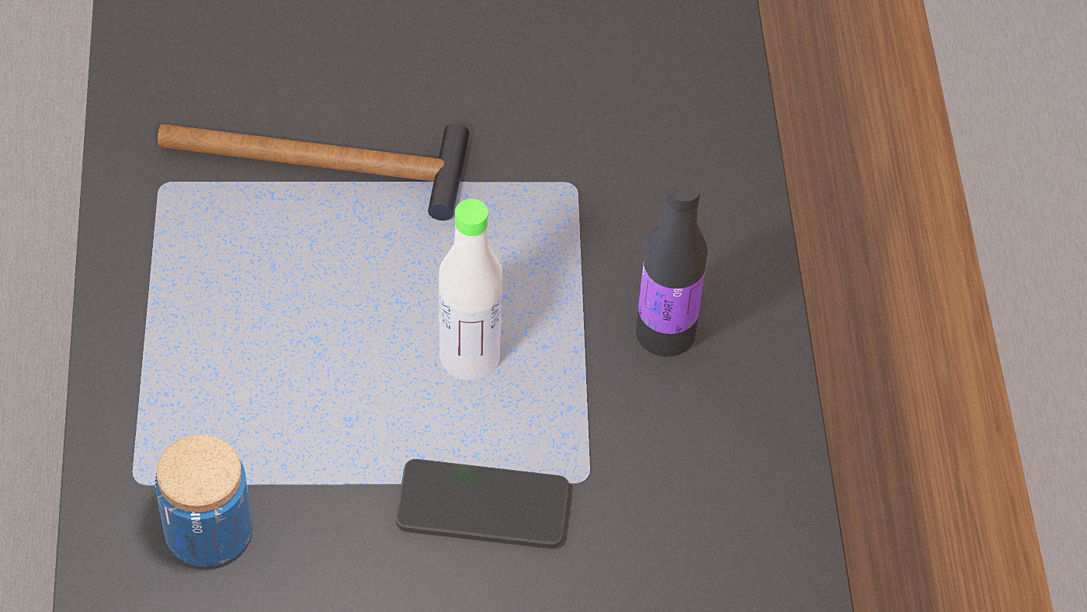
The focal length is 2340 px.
the hammer @ column 338, row 158 minus the jar @ column 203, row 500 depth ... 0.35 meters.
the spot at column 411, row 495 z-depth ... 2.22 meters.
the bottle @ column 470, row 297 range from camera ... 2.20 meters.
greater camera distance (the spot at column 353, row 44, the phone @ column 482, row 502) ... The spot at column 353, row 44.
which farther the spot at column 495, row 278 or the spot at column 102, row 22 ... The spot at column 102, row 22.
